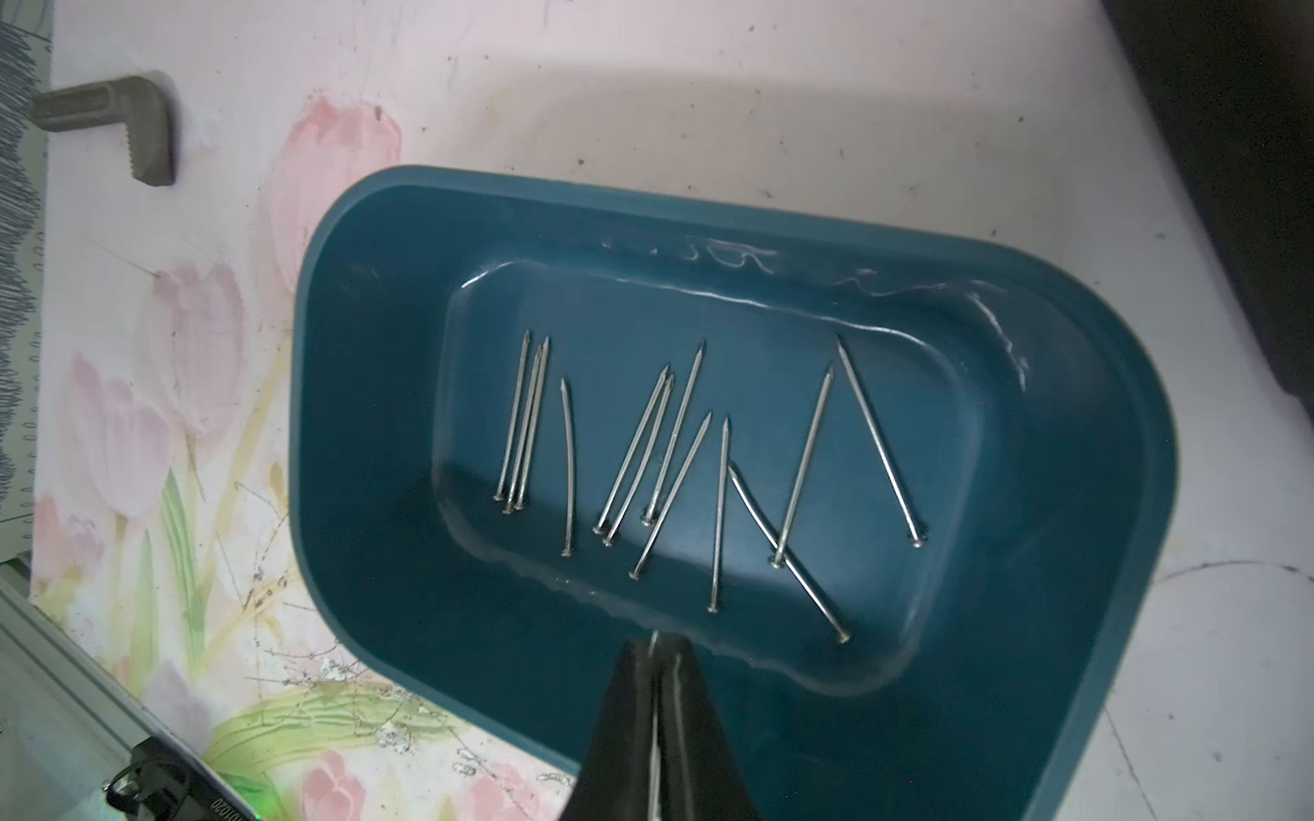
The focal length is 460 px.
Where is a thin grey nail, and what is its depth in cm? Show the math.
Position in the image: (777, 559)
Opposite edges: (776, 566), (830, 366)
Apparent span = sqrt((830 - 776)^2 + (566 - 366)^2) = 207 px
True span ≈ 7.4 cm
Distance = focal length * true span / apparent span = 460 * 7.4 / 207 = 16.4 cm
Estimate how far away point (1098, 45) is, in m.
0.137
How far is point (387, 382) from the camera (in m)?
0.194
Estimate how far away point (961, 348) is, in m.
0.146
